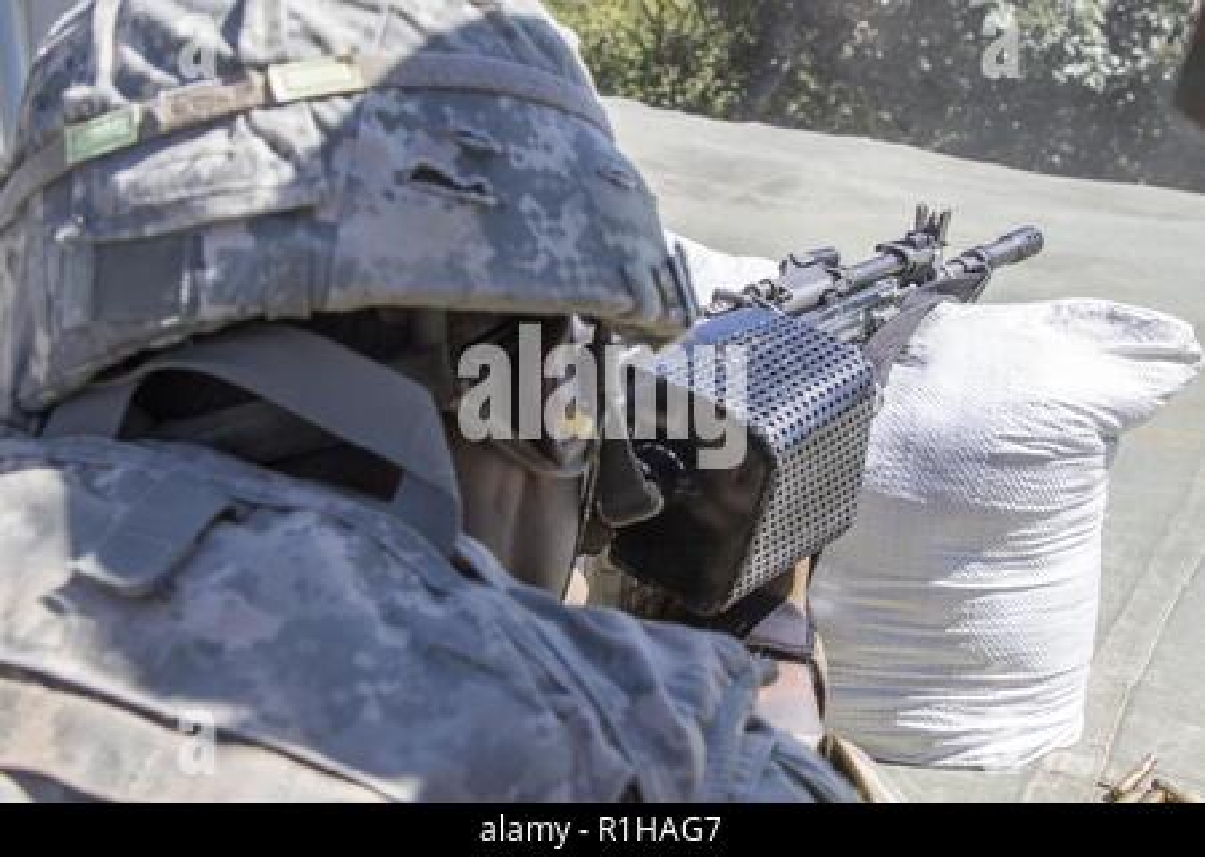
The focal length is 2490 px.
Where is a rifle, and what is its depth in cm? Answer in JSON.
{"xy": [788, 411], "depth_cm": 183.9}
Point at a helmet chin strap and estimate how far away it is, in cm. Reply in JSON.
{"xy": [309, 400], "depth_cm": 130.3}
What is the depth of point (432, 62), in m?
1.382
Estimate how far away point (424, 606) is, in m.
1.255
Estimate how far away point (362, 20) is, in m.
1.381
